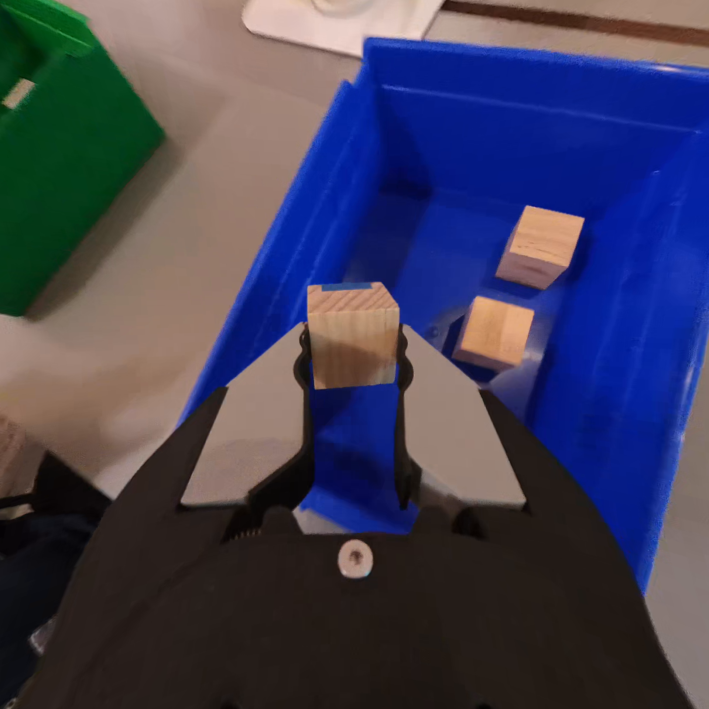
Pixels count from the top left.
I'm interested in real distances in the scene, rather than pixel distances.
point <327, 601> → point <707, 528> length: 28.5 centimetres
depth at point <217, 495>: 6.3 centimetres
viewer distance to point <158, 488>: 6.4 centimetres
